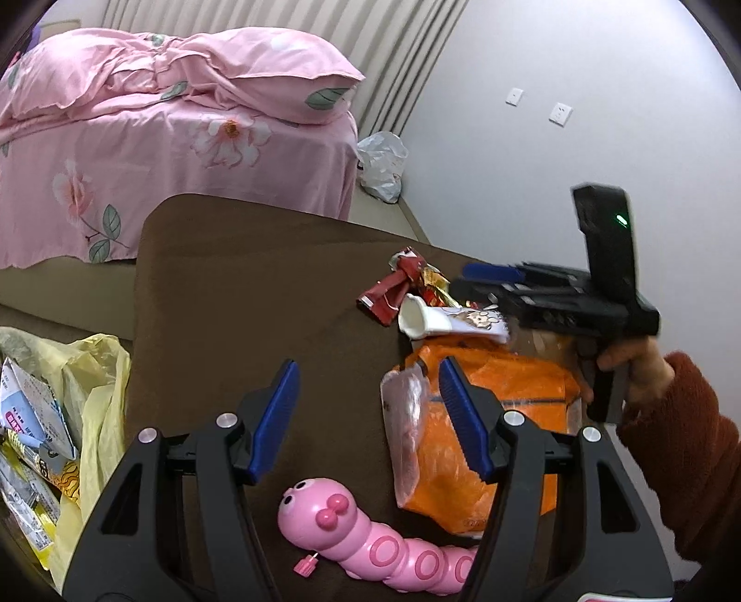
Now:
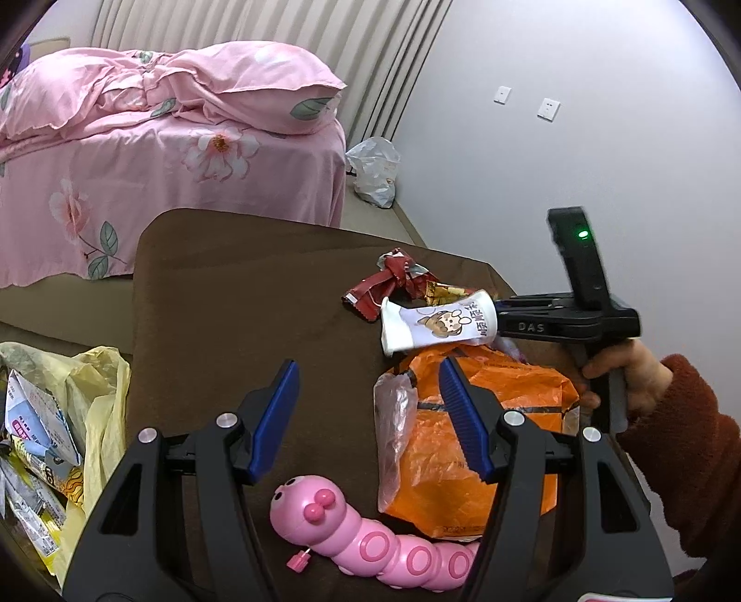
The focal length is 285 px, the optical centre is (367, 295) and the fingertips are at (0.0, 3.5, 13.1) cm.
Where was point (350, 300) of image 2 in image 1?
[366, 303]
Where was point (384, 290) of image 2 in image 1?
[398, 292]
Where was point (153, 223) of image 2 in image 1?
[159, 208]
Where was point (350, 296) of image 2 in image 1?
[366, 299]
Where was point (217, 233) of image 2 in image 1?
[225, 221]
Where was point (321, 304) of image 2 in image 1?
[331, 302]
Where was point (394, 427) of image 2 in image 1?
[409, 416]
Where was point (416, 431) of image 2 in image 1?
[429, 423]
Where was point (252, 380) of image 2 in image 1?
[258, 378]
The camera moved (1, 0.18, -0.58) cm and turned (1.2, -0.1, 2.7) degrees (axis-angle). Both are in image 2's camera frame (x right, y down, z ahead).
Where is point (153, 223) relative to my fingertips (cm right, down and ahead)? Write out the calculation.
In image 1: (159, 208)
Lens distortion: too large to triangulate
Estimated depth ~ 22.9 cm
Right of the camera ~ -22.3 cm
Down from the camera ~ -7.5 cm
Offset = (right, down, depth) - fingertips = (-22.3, -7.5, 22.9) - (0.0, 3.5, 13.1) = (-22.3, -11.0, 9.8) cm
If I closed now, would that point be between the fingertips? no
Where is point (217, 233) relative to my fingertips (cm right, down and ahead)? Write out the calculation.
In image 1: (225, 221)
Lens distortion: too large to triangulate
Estimated depth ~ 25.4 cm
Right of the camera ~ -15.1 cm
Down from the camera ~ -6.3 cm
Offset = (right, down, depth) - fingertips = (-15.1, -6.3, 25.4) - (0.0, 3.5, 13.1) = (-15.1, -9.8, 12.3) cm
If I closed now, would that point be between the fingertips? no
